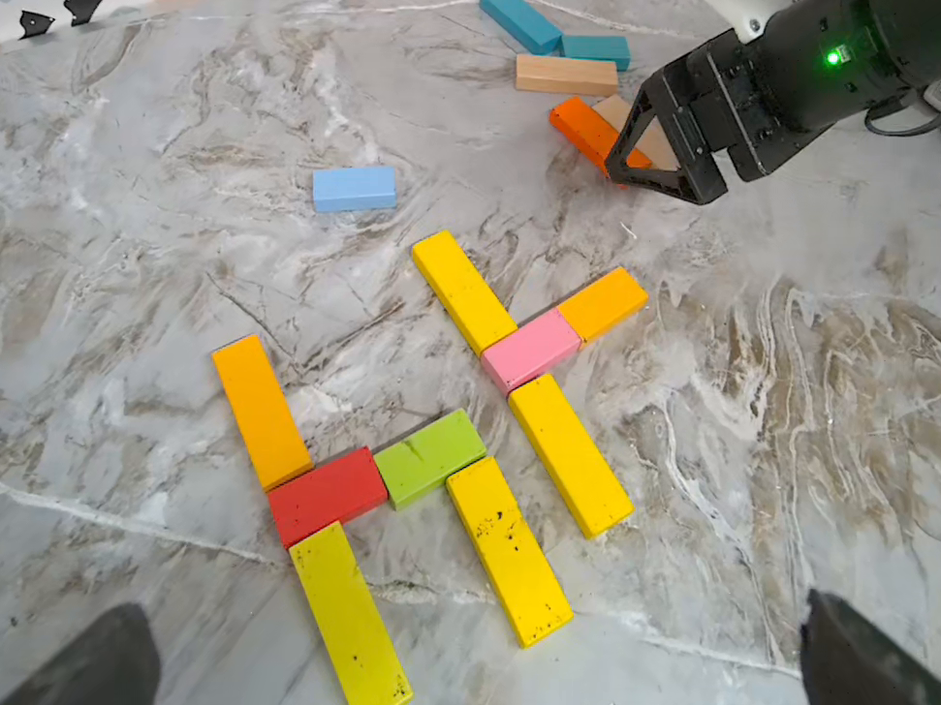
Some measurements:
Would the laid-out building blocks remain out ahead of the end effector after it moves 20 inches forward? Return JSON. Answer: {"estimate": false}
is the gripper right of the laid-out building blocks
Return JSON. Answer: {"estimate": true}
